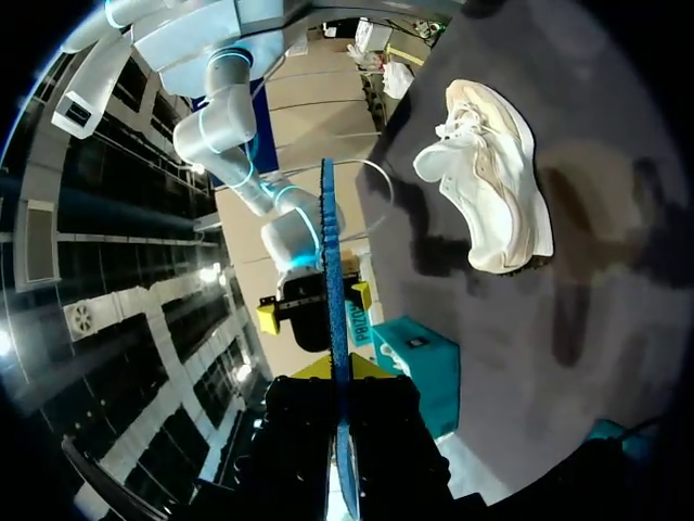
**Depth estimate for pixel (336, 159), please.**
85.3 inches

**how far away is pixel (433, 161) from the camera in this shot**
9.5 inches

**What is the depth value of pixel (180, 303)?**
184.5 inches

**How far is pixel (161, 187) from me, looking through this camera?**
168.0 inches

